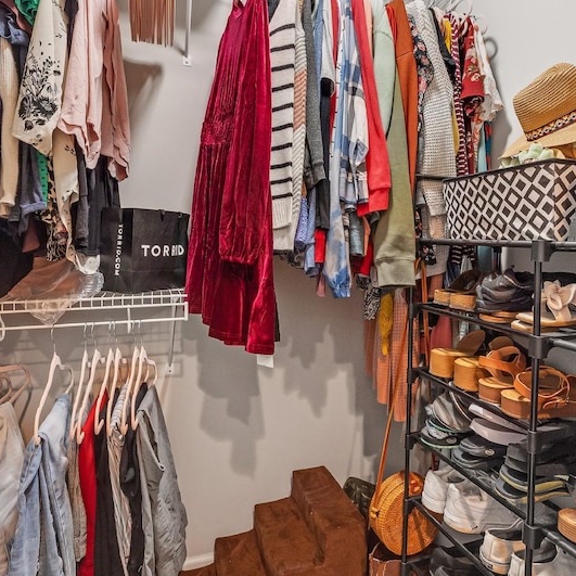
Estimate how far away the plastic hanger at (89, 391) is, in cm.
144.9
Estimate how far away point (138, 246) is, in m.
1.577
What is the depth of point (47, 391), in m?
1.421
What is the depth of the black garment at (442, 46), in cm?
160.9
